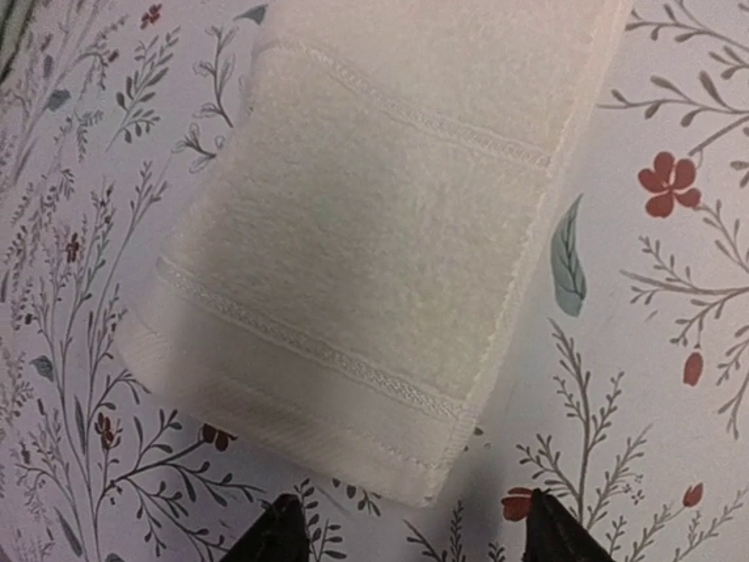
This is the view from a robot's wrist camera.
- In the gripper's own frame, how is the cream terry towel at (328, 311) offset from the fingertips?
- 1.0 inches left, 1.0 inches up and 2.1 inches forward
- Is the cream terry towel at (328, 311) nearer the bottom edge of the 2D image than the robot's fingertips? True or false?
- False
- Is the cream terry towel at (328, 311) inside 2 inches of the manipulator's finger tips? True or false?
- False
